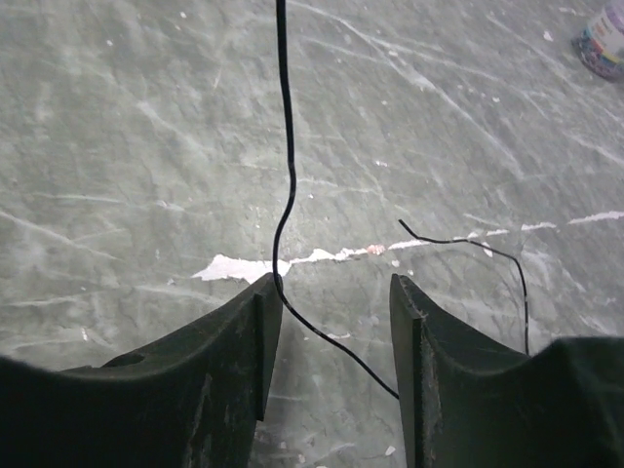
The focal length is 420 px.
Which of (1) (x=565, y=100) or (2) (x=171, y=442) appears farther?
(1) (x=565, y=100)

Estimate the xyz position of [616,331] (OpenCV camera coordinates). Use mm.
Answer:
(176, 57, 228)

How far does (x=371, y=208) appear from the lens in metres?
0.214

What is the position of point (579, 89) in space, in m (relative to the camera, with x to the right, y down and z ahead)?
(0.229, -0.124, 0.339)

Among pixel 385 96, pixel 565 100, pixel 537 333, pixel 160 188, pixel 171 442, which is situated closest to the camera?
pixel 171 442

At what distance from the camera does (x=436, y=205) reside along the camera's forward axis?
9.00 inches

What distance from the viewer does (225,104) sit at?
0.216 meters

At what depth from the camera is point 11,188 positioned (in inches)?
6.59

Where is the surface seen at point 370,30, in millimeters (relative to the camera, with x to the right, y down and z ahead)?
(39, -137, 281)

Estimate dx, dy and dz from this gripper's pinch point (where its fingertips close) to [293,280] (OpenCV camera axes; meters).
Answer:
(-0.016, 0.002, 0.035)

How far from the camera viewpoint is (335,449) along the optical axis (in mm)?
158

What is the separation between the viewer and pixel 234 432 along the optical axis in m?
0.096

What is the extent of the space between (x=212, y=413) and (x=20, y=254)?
4.57 inches

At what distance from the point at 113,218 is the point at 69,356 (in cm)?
5.3

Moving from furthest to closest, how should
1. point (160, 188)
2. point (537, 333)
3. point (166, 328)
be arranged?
point (537, 333), point (160, 188), point (166, 328)

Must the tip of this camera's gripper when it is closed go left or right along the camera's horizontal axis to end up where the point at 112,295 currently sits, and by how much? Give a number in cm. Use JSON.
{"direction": "left", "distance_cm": 8.0}

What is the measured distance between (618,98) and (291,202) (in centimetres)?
34.2

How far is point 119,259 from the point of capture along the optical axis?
0.167 meters

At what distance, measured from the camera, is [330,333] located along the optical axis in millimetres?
178

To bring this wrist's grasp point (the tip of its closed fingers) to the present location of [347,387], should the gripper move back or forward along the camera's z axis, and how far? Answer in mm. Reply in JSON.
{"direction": "forward", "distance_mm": 21}

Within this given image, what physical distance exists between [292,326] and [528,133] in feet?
0.738

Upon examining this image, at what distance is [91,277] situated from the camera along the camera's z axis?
16.1cm

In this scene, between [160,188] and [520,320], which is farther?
[520,320]

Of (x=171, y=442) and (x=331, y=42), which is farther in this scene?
(x=331, y=42)

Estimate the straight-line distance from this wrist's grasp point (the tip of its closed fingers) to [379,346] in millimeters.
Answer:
50

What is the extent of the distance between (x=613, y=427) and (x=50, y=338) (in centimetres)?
16.4

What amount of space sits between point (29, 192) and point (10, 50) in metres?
0.072
